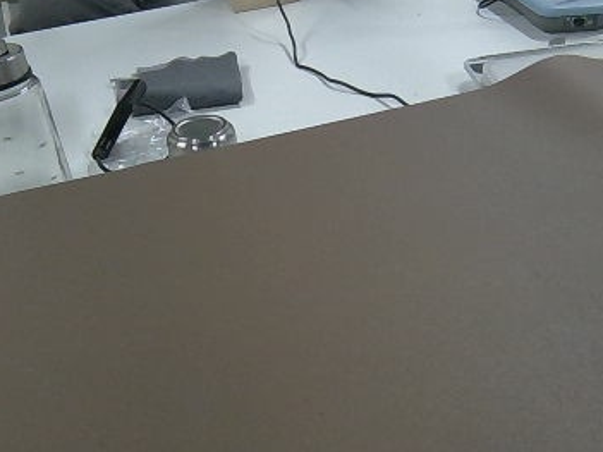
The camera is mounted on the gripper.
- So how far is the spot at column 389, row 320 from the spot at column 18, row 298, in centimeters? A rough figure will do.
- Approx. 18 cm
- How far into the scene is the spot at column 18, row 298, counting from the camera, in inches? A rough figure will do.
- Approx. 15 in
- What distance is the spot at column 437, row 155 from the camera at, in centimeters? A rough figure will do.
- Approx. 46 cm
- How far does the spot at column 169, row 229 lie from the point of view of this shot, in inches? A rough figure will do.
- Approx. 17 in
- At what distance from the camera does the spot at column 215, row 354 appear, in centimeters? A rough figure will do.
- Approx. 34 cm
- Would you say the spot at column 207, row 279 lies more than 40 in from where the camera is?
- No
